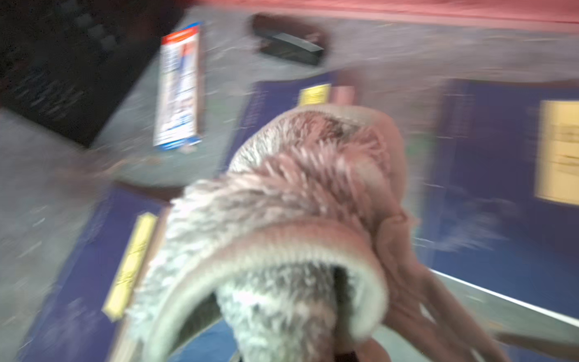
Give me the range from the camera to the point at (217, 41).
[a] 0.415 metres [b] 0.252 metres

[a] 0.415 metres

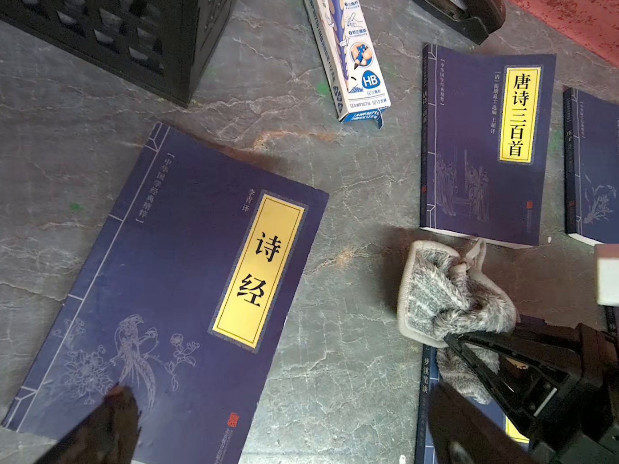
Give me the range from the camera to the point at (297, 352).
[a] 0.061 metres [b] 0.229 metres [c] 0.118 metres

[b] 0.229 metres

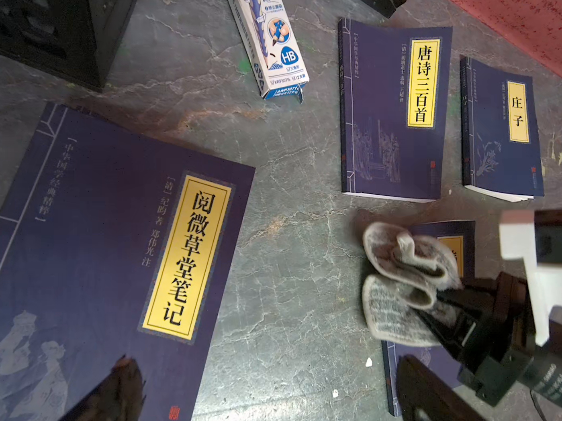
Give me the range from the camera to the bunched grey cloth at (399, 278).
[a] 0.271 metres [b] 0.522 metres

[a] 0.271 metres

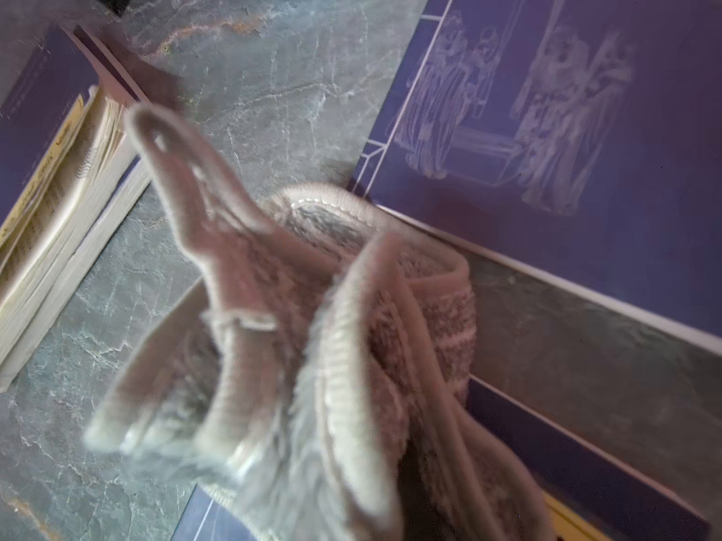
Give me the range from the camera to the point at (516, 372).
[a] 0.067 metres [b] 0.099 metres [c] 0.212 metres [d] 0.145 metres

[b] 0.099 metres

